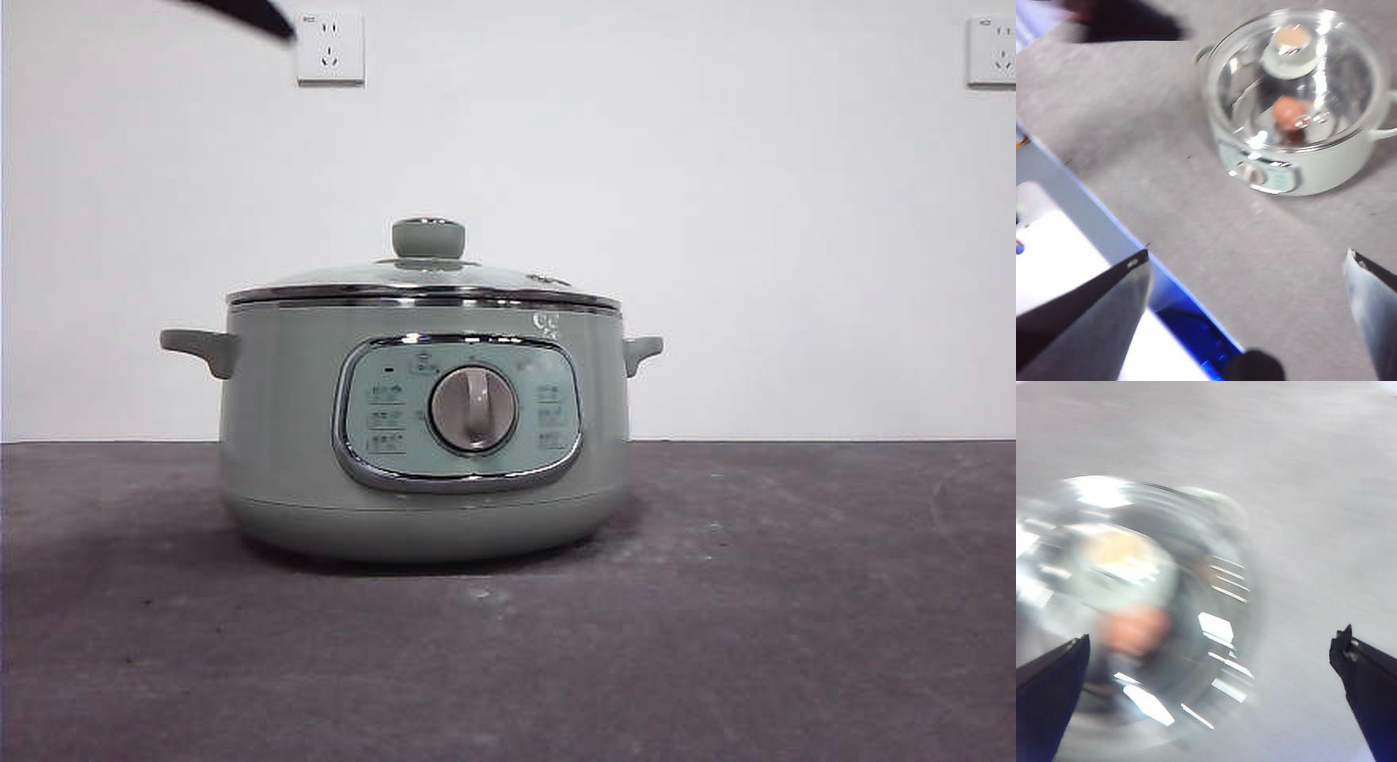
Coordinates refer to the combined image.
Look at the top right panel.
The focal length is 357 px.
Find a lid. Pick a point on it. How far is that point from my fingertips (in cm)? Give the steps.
Where the fingertips would meet: at (1248, 258), depth: about 13.4 cm
Lid: at (1295, 75), depth: about 42.7 cm
Ahead = object depth - fingertip depth = 42.7 - 13.4 = 29.3 cm
Right of the fingertips: about 5.5 cm
Down from the fingertips: about -16.1 cm
Straight-line distance = sqrt(ahead^2 + right^2 + down^2) = sqrt(29.3^2 + 5.5^2 + (-16.1)^2) = 33.9 cm
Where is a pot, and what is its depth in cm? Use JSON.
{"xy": [1301, 111], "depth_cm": 44.5}
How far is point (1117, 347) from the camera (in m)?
0.10
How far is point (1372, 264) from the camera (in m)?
0.12
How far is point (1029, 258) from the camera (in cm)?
53.5
